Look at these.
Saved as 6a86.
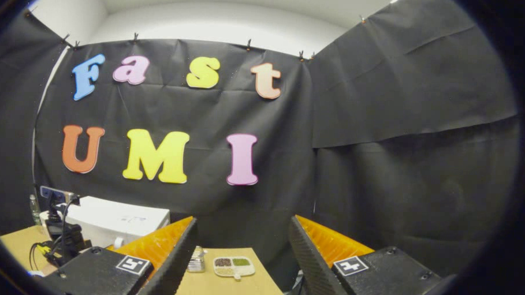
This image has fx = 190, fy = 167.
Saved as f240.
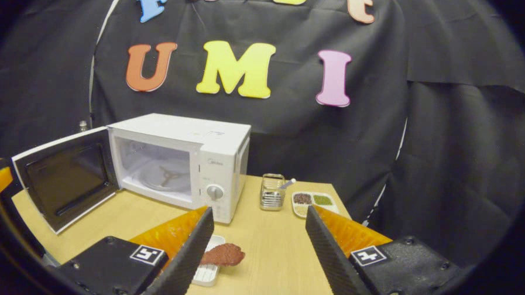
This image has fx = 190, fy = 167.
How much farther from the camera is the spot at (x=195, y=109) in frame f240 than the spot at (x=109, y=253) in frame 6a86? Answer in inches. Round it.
32 inches
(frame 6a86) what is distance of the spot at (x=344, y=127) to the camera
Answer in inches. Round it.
33 inches
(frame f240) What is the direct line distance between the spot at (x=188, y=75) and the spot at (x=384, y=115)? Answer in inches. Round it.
40 inches
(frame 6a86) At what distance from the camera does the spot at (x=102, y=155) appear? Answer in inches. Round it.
29 inches
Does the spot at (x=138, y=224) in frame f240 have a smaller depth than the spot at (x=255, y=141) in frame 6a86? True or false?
true
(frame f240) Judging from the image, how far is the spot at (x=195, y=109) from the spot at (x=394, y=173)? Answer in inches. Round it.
43 inches
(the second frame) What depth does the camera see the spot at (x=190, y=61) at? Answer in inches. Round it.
31 inches
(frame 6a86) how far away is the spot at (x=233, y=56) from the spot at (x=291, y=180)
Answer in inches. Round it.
38 inches
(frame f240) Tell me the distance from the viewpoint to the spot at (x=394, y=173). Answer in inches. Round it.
31 inches
